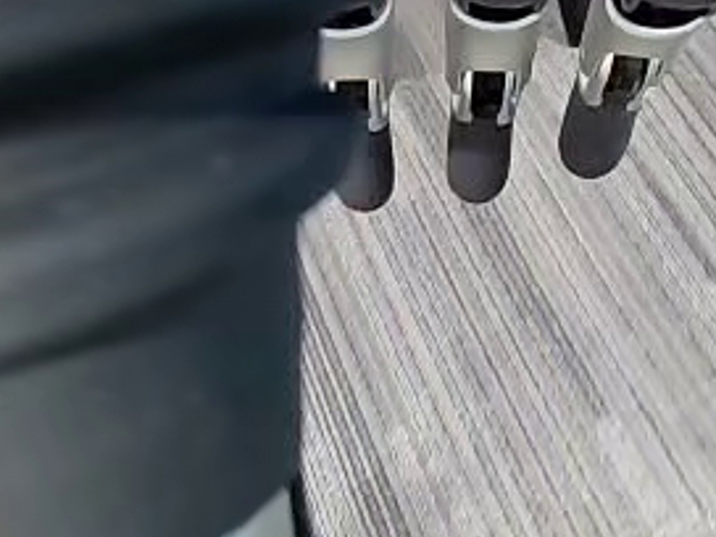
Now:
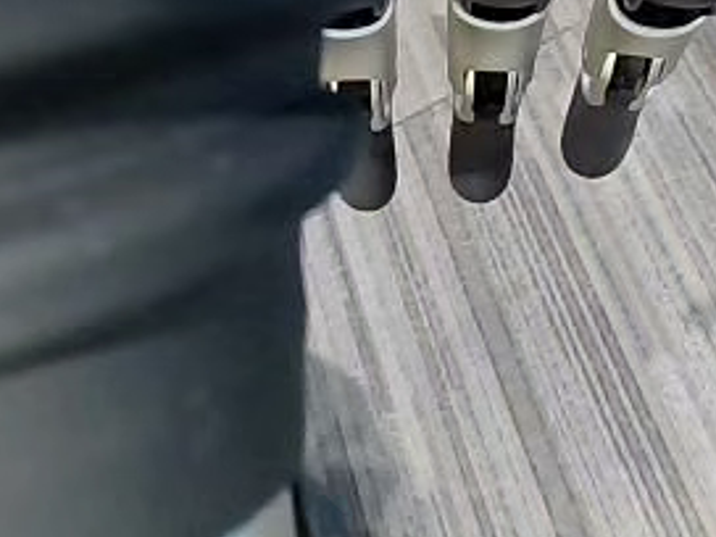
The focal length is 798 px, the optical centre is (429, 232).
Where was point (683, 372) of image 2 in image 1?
[409, 444]
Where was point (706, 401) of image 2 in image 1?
[428, 469]
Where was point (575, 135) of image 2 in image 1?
on the gripper
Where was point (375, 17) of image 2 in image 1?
on the gripper
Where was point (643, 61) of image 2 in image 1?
on the gripper
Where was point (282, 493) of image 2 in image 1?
on the gripper
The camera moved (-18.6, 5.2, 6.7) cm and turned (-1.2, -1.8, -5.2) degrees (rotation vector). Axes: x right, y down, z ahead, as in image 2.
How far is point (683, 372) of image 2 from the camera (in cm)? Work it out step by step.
Match in image 1: (409, 444)
Lens distortion: small
Without the rotation = (409, 444) rotated by (1.2, 1.8, 5.2) degrees = (416, 425)
Shift in x = 416 - 683 = -267 px
Pixels from centre = 416 - 429 = -13 px
Depth = (focal length · move right - pixels from centre · move ahead) / shift = (798 · (-18.6) - (-13) · 6.7) / (-267) = (-14842.8 - (-87.1)) / (-267) = -14755.7 / (-267) = 55.3 cm
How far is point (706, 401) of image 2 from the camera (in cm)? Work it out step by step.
Match in image 1: (428, 469)
Lens distortion: small
Without the rotation = (428, 469) rotated by (1.2, 1.8, 5.2) degrees = (432, 451)
Shift in x = 432 - 706 = -274 px
Pixels from centre = 432 - 429 = 3 px
Depth = (focal length · move right - pixels from centre · move ahead) / shift = (798 · (-18.6) - 3 · 6.7) / (-274) = (-14842.8 - 20.1) / (-274) = -14862.9 / (-274) = 54.2 cm
